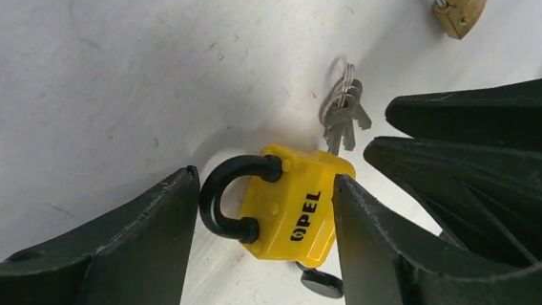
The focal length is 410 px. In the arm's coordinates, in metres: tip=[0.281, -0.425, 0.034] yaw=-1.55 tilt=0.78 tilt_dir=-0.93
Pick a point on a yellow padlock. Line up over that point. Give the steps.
Yellow padlock: pixel (302, 206)
Where the gripper would land: (250, 169)
Gap right in the picture ~ 0.016 m
Gap up in the picture ~ -0.017 m
Picture right, in the arm's axes = (cos(yaw), sin(yaw)) = (cos(-1.55), sin(-1.55)) = (0.021, -1.000)
Picture up, in the arm's axes = (-sin(yaw), cos(yaw)) = (1.000, 0.021)
Move = gap right * picture right + gap up * picture up = 0.016 * (0.021, -1.000) + (-0.017) * (1.000, 0.021) = (-0.017, -0.016) m
Goal = tip + move = (0.281, -0.425) + (-0.017, -0.016) = (0.264, -0.441) m
Distance to move = sqrt((-0.017)**2 + (-0.016)**2) = 0.023 m
Lined up before the move (within 0.02 m)? 0.023 >= 0.02, so no
